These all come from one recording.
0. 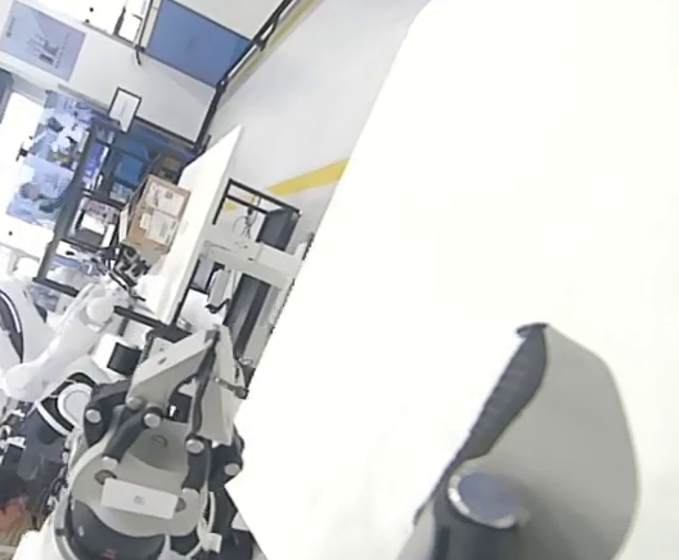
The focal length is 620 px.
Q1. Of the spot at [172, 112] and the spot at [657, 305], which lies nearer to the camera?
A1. The spot at [657, 305].

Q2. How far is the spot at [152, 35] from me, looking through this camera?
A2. Approx. 4.56 m.

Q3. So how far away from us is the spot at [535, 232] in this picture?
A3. Approx. 0.41 m.

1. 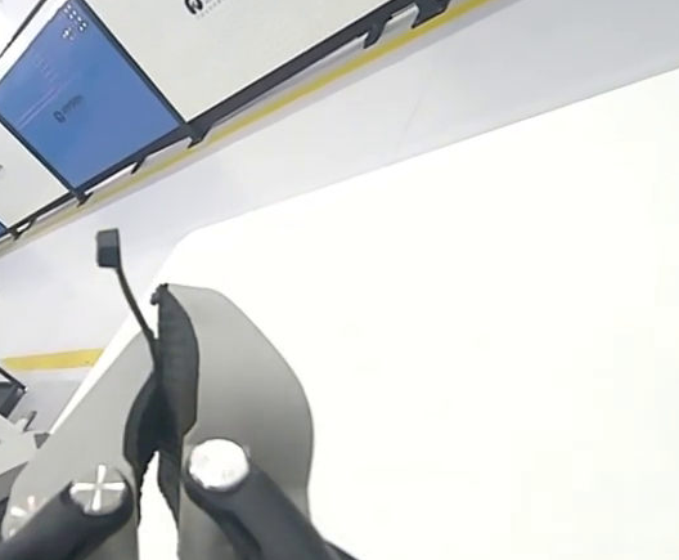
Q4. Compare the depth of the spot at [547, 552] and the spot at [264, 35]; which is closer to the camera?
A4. The spot at [547, 552].

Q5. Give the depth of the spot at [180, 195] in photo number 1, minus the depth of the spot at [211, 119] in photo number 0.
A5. -2.42 m.

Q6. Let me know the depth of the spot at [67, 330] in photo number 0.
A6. Approx. 1.49 m.

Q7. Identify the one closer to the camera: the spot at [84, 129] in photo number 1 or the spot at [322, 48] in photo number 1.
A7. The spot at [322, 48] in photo number 1.

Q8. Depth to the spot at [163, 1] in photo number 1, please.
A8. Approx. 2.59 m.

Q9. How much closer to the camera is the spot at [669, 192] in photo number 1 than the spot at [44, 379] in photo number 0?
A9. 1.13 m.

